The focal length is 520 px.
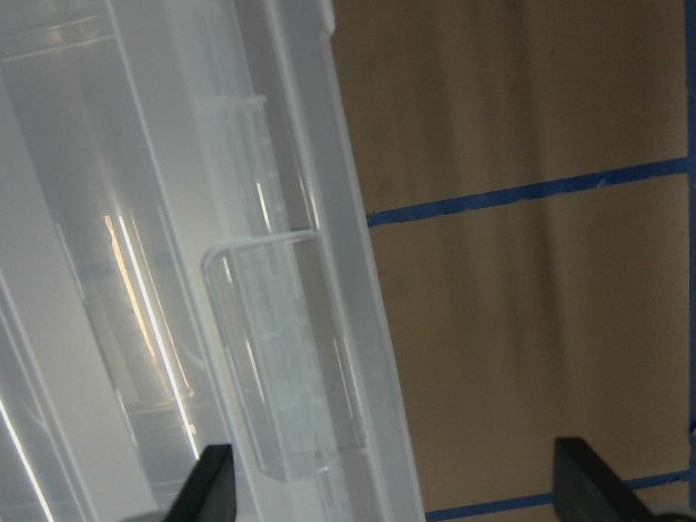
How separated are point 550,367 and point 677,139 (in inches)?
6.85

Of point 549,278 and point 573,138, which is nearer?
point 573,138

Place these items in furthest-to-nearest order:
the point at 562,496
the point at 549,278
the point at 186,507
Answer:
the point at 549,278
the point at 562,496
the point at 186,507

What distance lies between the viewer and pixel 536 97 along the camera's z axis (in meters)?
0.326

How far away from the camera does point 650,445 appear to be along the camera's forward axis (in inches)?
15.38

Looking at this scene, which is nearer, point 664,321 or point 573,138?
point 573,138

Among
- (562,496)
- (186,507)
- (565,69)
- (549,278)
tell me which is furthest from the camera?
(549,278)

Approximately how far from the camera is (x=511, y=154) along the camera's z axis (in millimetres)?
335

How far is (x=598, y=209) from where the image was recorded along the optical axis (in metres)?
0.344

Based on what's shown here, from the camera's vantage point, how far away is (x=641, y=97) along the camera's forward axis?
0.325 metres

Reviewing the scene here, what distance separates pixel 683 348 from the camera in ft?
1.213

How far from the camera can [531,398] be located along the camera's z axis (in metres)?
0.380

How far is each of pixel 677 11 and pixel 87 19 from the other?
0.355 m

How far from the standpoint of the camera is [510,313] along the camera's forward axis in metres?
0.363

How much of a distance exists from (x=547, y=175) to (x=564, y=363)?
0.136 meters

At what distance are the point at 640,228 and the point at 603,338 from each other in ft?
0.265

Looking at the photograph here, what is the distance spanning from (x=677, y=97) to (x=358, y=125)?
0.202m

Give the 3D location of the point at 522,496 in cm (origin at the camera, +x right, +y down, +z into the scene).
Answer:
(13.5, 18.3, 40.3)

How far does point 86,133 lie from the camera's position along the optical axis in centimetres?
32.8

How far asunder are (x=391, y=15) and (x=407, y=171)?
9.4 cm

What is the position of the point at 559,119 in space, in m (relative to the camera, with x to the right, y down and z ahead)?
(0.134, -0.090, 0.329)

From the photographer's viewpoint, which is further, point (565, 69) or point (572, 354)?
point (572, 354)

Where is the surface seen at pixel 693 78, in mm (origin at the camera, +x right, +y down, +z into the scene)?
(216, -114, 322)
